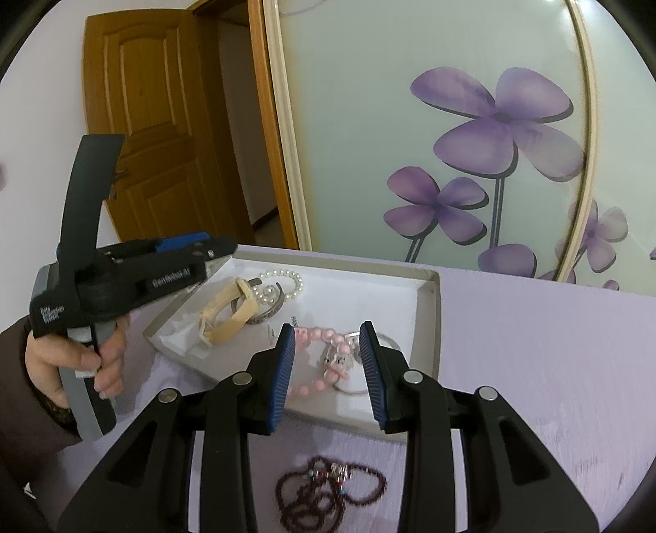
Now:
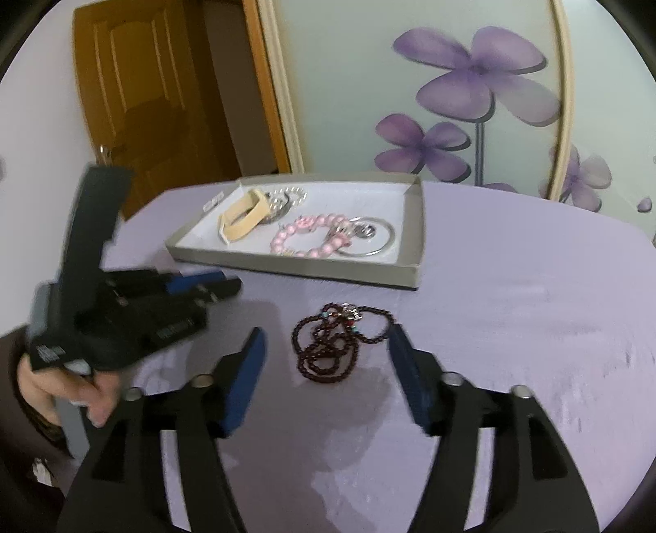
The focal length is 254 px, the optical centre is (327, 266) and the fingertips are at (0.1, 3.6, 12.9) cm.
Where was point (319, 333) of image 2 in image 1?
[304, 491]
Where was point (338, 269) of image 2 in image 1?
[331, 412]
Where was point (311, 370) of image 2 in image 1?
[295, 526]
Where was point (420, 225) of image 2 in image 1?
[435, 338]
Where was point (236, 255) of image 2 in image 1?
[218, 366]
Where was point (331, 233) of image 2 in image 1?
[327, 357]
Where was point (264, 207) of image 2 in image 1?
[252, 306]
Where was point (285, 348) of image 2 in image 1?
[267, 500]
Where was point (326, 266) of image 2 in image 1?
[317, 408]
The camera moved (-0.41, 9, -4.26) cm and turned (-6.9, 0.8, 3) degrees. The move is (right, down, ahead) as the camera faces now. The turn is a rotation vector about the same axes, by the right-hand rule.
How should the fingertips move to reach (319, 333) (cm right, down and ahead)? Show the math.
Same point in image 1: (304, 491)
Lens distortion: too large to triangulate
Estimated depth ≈ 18.5 cm
Right of the camera = (x − centre x) × depth ÷ focal length = (319 − 327) × 18.5 ÷ 254 = -0.6 cm
Down from the camera = (y − centre y) × depth ÷ focal length = (333 − 266) × 18.5 ÷ 254 = 4.9 cm
From the fingertips = (right, down, depth) − fingertips = (-0.6, 4.9, 18.5) − (0.1, 3.6, 12.9) = (-0.7, 1.3, 5.6) cm
Would the fingertips close on that exact spot? no
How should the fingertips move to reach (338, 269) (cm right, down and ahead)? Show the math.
Same point in image 1: (331, 412)
Lens distortion: too large to triangulate
Estimated depth ≈ 20.9 cm
Right of the camera = (x − centre x) × depth ÷ focal length = (338 − 327) × 20.9 ÷ 254 = 0.9 cm
Down from the camera = (y − centre y) × depth ÷ focal length = (269 − 266) × 20.9 ÷ 254 = 0.2 cm
From the fingertips = (right, down, depth) − fingertips = (0.9, 0.2, 20.9) − (0.1, 3.6, 12.9) = (0.8, -3.4, 8.0) cm
Would the fingertips close on that exact spot? no
